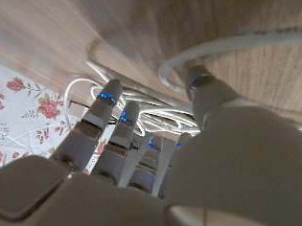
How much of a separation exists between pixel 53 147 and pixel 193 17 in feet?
2.390

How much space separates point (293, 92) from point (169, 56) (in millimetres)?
85

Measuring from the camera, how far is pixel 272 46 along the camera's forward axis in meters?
0.114

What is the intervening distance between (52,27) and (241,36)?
0.153 m

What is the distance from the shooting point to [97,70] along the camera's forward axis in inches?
9.45

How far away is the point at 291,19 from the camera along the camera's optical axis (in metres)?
0.094

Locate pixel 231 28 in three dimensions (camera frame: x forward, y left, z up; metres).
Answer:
(0.109, -0.038, 0.037)

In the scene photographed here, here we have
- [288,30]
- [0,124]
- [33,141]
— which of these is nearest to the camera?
[288,30]

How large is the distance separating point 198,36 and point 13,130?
63.4 cm

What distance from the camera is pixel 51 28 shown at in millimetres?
189

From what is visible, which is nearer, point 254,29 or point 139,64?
point 254,29

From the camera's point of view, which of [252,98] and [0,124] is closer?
[252,98]

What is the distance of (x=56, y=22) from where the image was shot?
0.174 m

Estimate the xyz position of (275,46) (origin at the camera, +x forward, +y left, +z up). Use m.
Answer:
(0.113, -0.061, 0.030)

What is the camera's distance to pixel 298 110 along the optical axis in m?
0.168

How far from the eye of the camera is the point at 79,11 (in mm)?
146

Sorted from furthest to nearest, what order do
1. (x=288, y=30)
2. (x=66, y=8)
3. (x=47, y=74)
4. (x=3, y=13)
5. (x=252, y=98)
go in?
(x=47, y=74) → (x=3, y=13) → (x=252, y=98) → (x=66, y=8) → (x=288, y=30)

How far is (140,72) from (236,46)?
0.108m

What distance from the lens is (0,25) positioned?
234 millimetres

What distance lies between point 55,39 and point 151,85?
0.348 feet

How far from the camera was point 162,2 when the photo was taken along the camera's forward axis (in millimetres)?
109

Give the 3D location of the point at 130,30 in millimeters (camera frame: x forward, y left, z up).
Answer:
(143, 14, 49)

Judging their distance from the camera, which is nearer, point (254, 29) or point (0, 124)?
point (254, 29)
